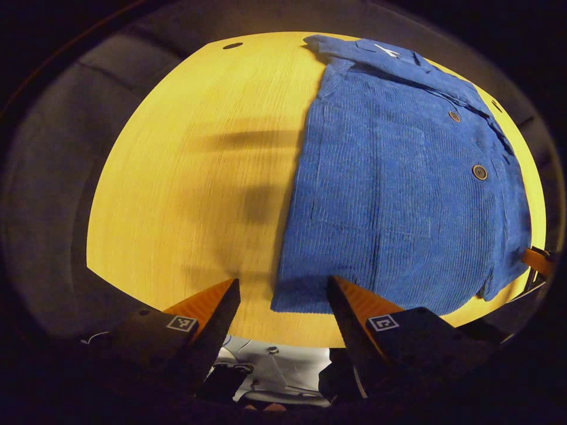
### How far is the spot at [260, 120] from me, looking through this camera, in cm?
20.3 cm, roughly.

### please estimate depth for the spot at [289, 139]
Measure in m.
0.191 m from the camera.

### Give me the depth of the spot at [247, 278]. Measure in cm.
Somewhere near 17.0 cm.

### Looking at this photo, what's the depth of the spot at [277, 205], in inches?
I'd estimate 7.0 in.

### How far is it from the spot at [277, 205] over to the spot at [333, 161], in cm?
Estimated: 7.3 cm.

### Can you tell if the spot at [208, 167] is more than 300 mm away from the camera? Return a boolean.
false

